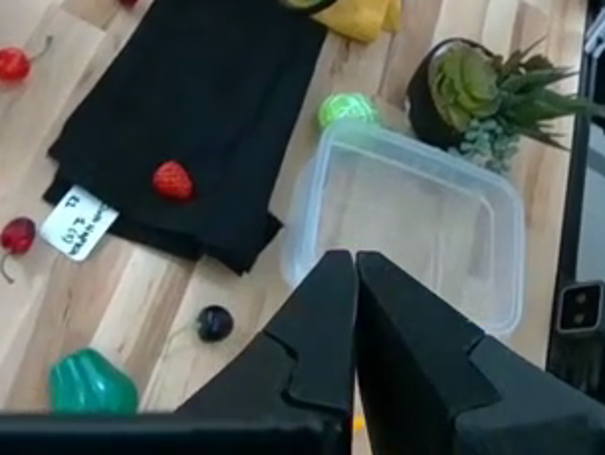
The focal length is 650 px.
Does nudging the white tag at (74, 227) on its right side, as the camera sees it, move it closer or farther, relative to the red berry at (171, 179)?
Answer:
Farther
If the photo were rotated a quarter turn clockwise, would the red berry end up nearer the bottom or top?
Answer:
Top
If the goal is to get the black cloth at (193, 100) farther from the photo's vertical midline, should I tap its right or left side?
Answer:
Right
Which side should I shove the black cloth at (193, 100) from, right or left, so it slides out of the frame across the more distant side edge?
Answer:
Left
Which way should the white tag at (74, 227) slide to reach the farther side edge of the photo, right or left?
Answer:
Right
